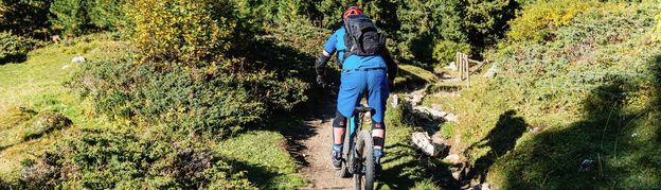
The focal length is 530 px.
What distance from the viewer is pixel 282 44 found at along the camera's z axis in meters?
16.7

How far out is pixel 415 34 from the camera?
33625 millimetres

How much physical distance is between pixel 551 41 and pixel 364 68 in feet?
44.6

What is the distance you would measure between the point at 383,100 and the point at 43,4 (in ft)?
66.6

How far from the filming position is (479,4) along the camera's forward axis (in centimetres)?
3125

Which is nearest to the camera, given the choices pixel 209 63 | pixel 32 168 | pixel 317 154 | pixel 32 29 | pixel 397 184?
pixel 32 168

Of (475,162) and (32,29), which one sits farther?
(32,29)

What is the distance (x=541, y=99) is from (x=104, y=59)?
422 inches

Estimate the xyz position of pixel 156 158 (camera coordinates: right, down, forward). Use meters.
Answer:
(-2.41, 0.88, 7.34)

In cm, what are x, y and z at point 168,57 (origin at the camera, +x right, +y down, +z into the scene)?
(-369, -85, 1212)

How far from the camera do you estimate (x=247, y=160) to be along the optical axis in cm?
915

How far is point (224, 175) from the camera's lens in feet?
23.6

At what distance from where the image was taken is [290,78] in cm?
1366

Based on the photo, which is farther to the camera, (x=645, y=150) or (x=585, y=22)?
(x=585, y=22)

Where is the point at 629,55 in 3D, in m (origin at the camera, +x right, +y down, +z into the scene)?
(7.40, -0.97, 13.13)

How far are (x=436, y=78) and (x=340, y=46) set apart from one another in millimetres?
19865

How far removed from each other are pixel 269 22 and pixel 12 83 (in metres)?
13.6

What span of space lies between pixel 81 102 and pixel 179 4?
3.15 m

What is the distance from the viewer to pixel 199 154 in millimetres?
7688

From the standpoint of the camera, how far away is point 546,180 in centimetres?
960

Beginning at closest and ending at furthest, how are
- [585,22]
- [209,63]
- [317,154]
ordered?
[317,154], [209,63], [585,22]

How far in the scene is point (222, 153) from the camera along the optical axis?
935 centimetres
